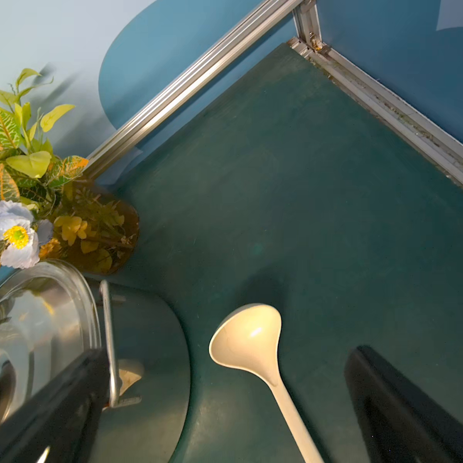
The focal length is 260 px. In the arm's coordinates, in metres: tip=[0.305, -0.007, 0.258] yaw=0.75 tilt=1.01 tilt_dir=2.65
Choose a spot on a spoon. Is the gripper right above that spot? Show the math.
Spoon: pixel (244, 344)
Going straight down, the gripper lands at: (323, 365)
Error right in the picture ≈ -0.085 m
Error up in the picture ≈ 0.020 m
Picture right, in the arm's axes = (cos(yaw), sin(yaw)) = (cos(0.75), sin(0.75)) = (0.732, 0.682)
Picture up, in the arm's axes = (-sin(yaw), cos(yaw)) = (-0.682, 0.732)
Move = error right · picture right + error up · picture up = -0.085 · (0.732, 0.682) + 0.020 · (-0.682, 0.732) = (-0.076, -0.043) m
Target = tip + move = (0.305, -0.007) + (-0.076, -0.043) = (0.229, -0.050) m
Distance to move = √((-0.076)² + (-0.043)²) = 0.087 m
Lined up (within 0.02 m)? 0.087 ≥ 0.02, so no
